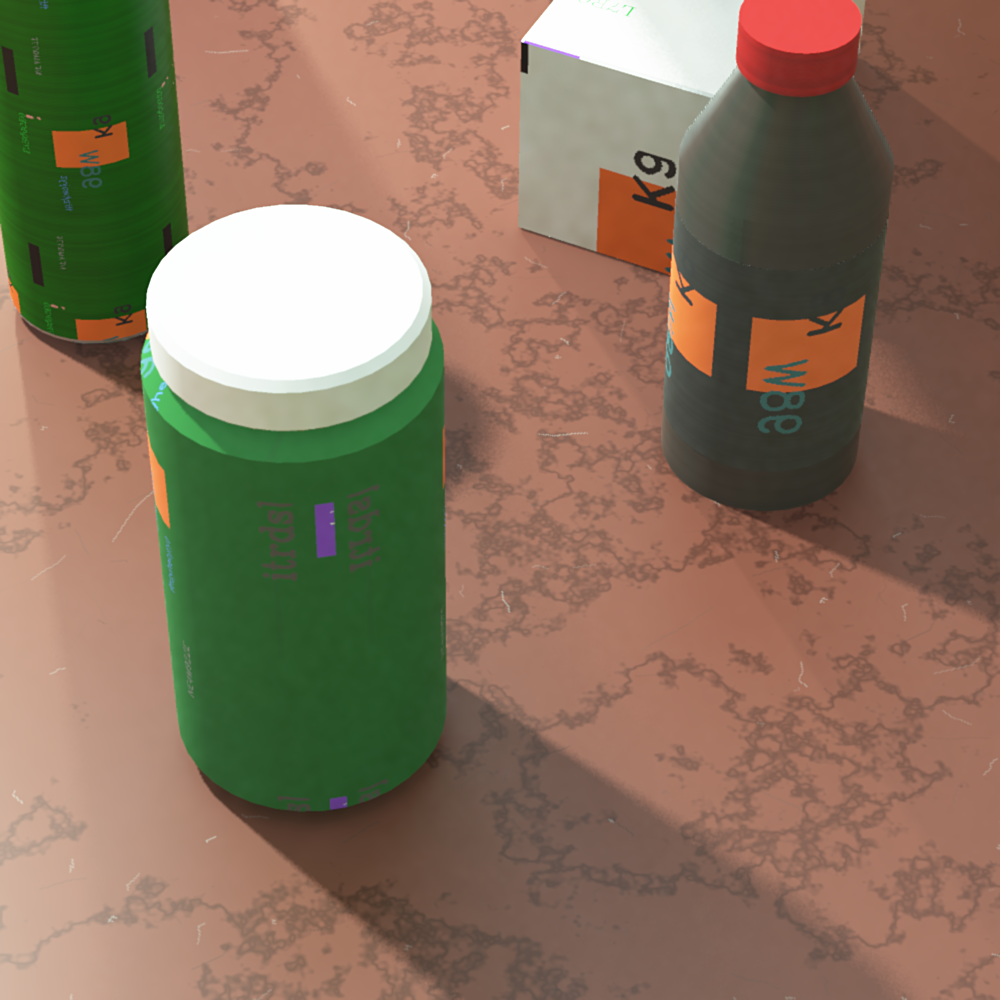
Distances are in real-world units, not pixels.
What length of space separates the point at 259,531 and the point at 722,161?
165 millimetres

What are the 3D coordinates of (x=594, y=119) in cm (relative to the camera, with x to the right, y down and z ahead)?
(2.7, -10.9, 84.5)

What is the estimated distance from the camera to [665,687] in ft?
2.482

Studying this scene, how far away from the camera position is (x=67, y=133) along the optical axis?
79.0 cm

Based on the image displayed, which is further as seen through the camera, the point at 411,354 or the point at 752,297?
the point at 752,297

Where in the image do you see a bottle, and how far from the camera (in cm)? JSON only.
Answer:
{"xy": [776, 264], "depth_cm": 74.1}

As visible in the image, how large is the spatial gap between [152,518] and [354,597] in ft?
0.471

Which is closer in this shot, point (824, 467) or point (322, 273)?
point (322, 273)

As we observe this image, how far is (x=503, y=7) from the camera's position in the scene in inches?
38.08

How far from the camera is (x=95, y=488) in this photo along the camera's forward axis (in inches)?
31.75

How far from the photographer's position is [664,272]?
87.1 centimetres

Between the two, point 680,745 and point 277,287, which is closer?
point 277,287

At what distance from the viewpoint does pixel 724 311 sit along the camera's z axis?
0.757 meters

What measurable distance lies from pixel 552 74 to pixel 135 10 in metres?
0.130

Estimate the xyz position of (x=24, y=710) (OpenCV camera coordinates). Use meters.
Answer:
(-0.121, 0.054, 0.749)

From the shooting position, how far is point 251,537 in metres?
0.653

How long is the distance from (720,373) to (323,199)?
17.6 centimetres

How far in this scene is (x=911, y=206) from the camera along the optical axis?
896 millimetres
